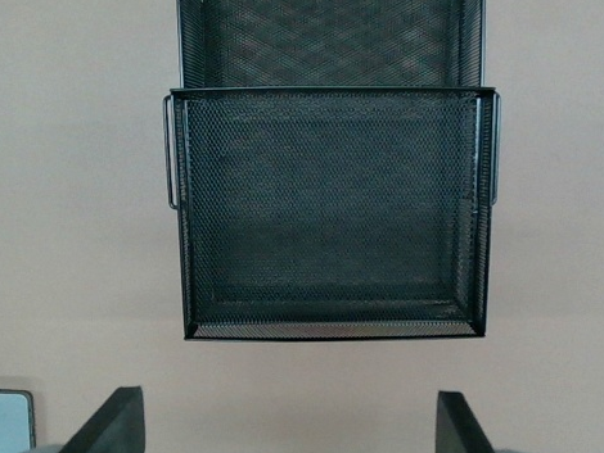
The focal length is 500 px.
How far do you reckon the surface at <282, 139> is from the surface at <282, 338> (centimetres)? I get 22.0 cm.
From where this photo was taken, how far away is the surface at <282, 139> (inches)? The surface at <282, 139> sits about 20.7 in away.
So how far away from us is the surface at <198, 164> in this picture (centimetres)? Roughly 41.4 cm.
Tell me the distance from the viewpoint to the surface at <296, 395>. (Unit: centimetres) Looks like 57.5 cm.
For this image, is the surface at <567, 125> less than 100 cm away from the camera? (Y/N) Y
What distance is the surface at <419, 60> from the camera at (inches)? I'd say 20.1 in.
